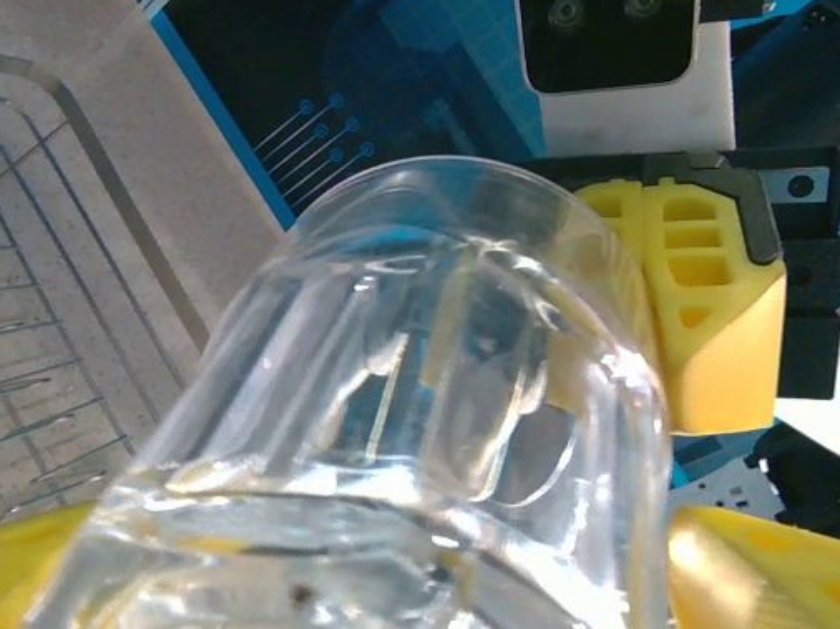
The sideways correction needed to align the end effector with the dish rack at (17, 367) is 25 cm left.
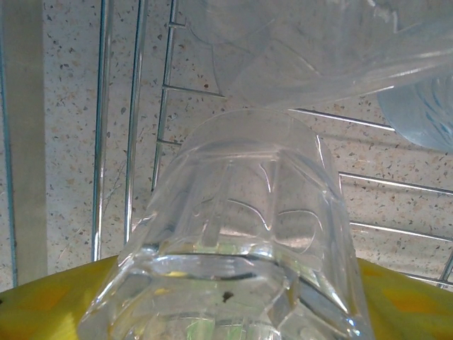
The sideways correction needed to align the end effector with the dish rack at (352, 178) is 8 cm right.
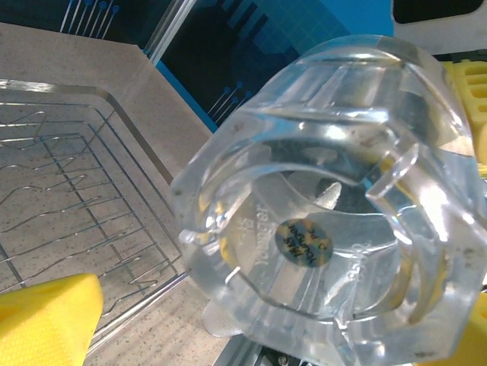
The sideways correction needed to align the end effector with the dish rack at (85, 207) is 24 cm left.
